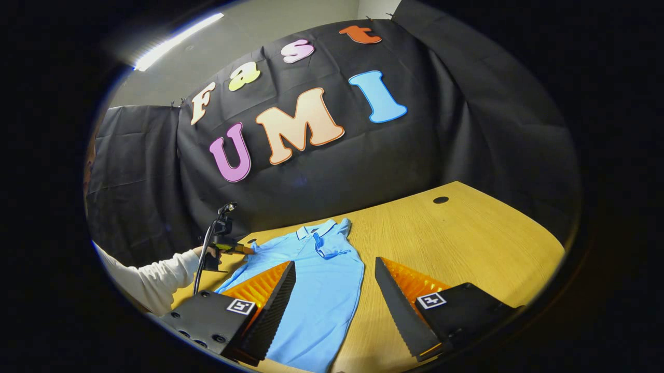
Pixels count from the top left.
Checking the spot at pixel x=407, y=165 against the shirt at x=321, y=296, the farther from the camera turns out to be the spot at pixel x=407, y=165.
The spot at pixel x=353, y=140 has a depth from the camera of 65 centimetres.
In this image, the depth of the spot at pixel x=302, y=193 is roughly 74 centimetres.
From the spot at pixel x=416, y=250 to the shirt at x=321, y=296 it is 22 centimetres.
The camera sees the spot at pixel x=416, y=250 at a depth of 31 centimetres.
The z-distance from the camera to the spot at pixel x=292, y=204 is 76 centimetres.
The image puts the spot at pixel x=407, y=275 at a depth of 10 centimetres.
